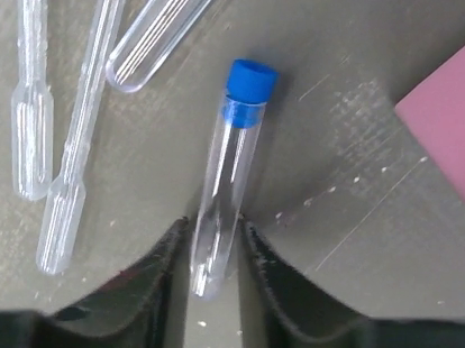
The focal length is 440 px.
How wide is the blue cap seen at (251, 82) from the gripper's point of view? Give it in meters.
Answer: Best guess: 0.013 meters.
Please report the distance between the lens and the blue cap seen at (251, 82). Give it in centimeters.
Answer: Roughly 12.0 centimeters.
